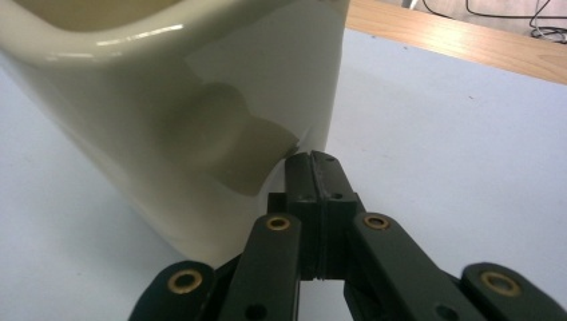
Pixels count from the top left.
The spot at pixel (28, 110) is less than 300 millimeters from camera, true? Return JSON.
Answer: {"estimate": true}
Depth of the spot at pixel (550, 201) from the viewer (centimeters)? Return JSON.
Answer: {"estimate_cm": 14.6}
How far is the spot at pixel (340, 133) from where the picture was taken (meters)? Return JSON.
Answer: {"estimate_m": 0.172}
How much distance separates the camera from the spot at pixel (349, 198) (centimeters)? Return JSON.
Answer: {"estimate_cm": 7.8}
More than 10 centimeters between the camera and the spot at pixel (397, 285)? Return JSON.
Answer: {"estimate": false}
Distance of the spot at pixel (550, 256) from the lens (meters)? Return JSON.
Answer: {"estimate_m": 0.130}
